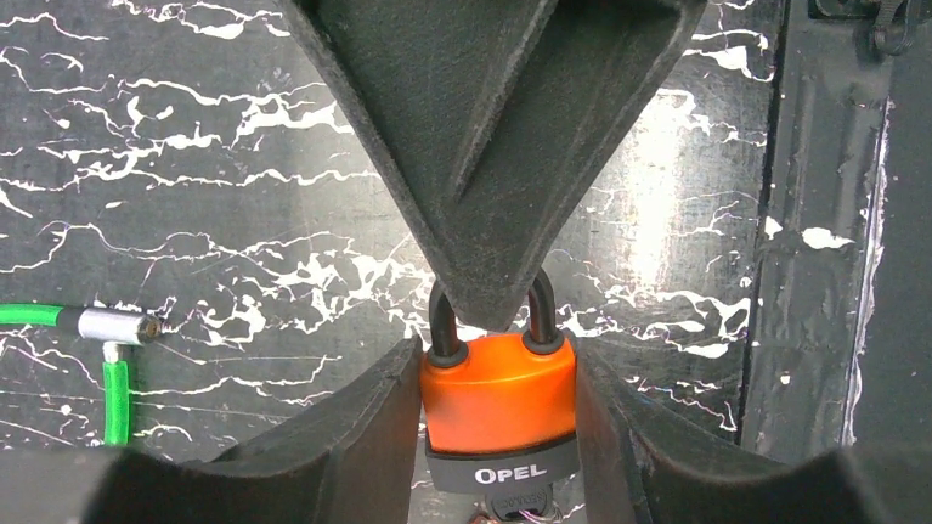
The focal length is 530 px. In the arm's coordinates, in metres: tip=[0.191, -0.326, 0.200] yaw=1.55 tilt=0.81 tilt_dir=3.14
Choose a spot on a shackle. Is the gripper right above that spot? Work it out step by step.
Shackle: at (542, 337)
Going straight down, the gripper lands at: (497, 355)
Gap right in the picture ~ 0.012 m
Gap up in the picture ~ 0.007 m
Picture right, in the arm's axes = (cos(yaw), sin(yaw)) = (cos(1.55), sin(1.55)) = (0.021, 1.000)
Picture up, in the arm's axes = (-sin(yaw), cos(yaw)) = (-1.000, 0.021)
Move = gap right * picture right + gap up * picture up = 0.012 * (0.021, 1.000) + 0.007 * (-1.000, 0.021) = (-0.007, 0.012) m
Target = tip + move = (0.191, -0.326) + (-0.007, 0.012) = (0.184, -0.314) m
Length of the move = sqrt((-0.007)**2 + 0.012**2) = 0.014 m
Lined up (within 0.02 m)? 0.014 < 0.02, so yes
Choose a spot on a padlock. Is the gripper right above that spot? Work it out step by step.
Padlock: at (495, 379)
Going straight down, the gripper lands at: (497, 355)
Gap right in the picture ~ 0.000 m
Gap up in the picture ~ -0.003 m
Picture right, in the arm's axes = (cos(yaw), sin(yaw)) = (cos(1.55), sin(1.55)) = (0.021, 1.000)
Picture up, in the arm's axes = (-sin(yaw), cos(yaw)) = (-1.000, 0.021)
Move = gap right * picture right + gap up * picture up = 0.000 * (0.021, 1.000) + (-0.003) * (-1.000, 0.021) = (0.003, 0.000) m
Target = tip + move = (0.191, -0.326) + (0.003, 0.000) = (0.194, -0.326) m
Length of the move = sqrt(0.003**2 + 0.000**2) = 0.003 m
Lined up (within 0.02 m)? 0.003 < 0.02, so yes
